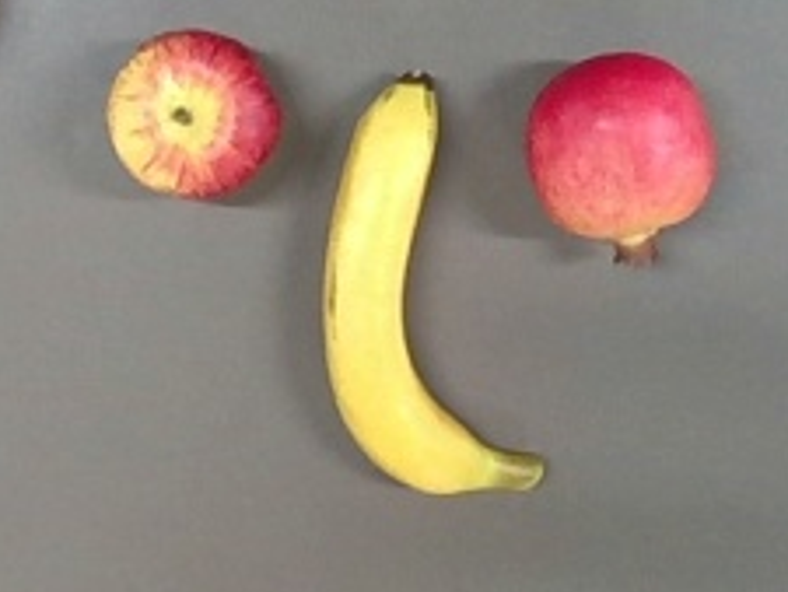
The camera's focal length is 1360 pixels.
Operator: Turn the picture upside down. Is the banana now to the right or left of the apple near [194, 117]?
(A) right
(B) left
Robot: B
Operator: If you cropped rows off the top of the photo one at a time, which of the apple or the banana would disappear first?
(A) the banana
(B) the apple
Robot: B
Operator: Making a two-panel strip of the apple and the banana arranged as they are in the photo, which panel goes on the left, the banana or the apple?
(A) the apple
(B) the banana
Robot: A
